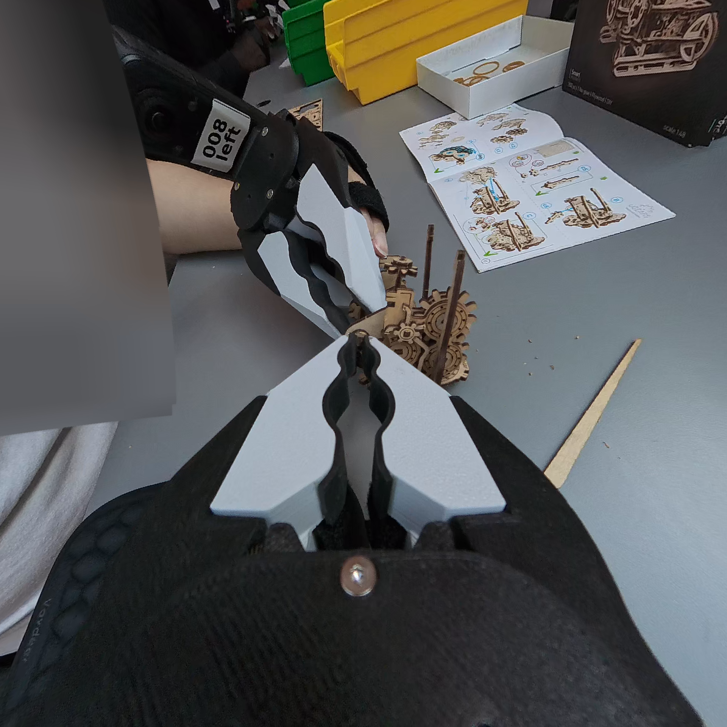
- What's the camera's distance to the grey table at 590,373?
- About 6.9in.
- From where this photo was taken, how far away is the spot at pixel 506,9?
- About 17.5in.
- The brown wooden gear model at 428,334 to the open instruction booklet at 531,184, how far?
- About 9.2in.
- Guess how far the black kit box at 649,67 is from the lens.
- About 10.4in.
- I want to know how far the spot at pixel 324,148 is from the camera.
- About 6.7in.
